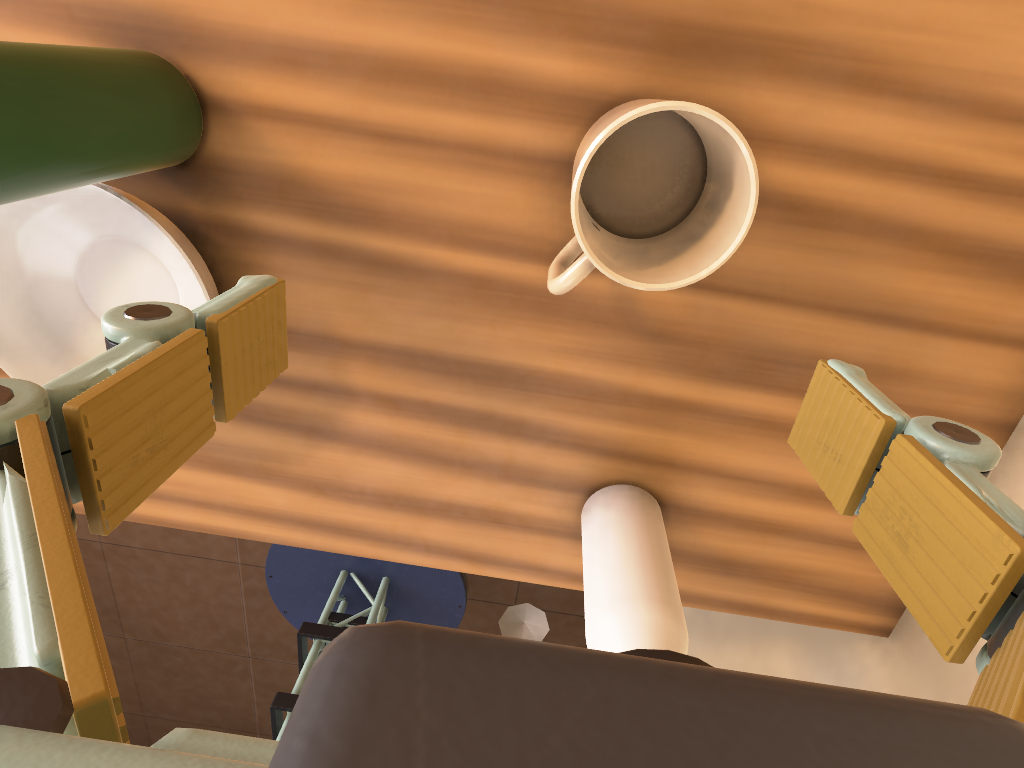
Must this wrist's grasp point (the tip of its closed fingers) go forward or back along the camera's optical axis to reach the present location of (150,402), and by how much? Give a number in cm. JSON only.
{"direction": "back", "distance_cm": 6.9}

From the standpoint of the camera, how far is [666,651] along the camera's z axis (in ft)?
0.09

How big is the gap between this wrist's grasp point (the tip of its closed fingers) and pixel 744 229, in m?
0.17

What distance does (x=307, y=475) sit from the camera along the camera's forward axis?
54.2 cm

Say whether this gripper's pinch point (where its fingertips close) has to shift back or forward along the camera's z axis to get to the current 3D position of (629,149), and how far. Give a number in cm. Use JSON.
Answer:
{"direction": "forward", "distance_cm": 18.7}

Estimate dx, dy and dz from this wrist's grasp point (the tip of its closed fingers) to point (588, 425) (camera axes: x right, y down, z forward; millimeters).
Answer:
(52, 42, 290)

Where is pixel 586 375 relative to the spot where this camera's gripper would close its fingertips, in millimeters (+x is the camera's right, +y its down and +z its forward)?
(48, 1, 270)

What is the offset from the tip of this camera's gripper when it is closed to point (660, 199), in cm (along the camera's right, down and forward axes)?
(8.9, -11.7, 19.9)

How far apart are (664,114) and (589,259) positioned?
0.13 metres

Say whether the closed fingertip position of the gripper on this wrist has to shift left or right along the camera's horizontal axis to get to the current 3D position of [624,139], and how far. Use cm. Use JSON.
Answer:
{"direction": "right", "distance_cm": 6.2}

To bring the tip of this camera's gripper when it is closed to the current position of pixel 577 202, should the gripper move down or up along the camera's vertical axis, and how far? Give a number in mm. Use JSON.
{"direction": "up", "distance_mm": 88}

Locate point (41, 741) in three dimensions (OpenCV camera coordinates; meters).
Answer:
(-0.031, 0.023, 0.039)

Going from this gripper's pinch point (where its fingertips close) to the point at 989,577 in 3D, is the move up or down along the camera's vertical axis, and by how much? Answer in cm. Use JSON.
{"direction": "down", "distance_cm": 4.6}

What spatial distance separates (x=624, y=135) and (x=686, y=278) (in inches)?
4.72

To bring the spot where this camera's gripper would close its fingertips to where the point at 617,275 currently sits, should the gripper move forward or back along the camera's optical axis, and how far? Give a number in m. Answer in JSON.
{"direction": "forward", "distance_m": 0.127}

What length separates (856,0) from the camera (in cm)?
35.1

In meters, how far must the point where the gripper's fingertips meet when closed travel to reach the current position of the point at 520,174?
0.24

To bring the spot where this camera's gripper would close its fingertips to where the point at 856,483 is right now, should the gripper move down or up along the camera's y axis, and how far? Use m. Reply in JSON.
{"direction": "down", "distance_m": 0.036}

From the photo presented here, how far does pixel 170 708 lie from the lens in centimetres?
215.8

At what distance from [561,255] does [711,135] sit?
4.47 inches
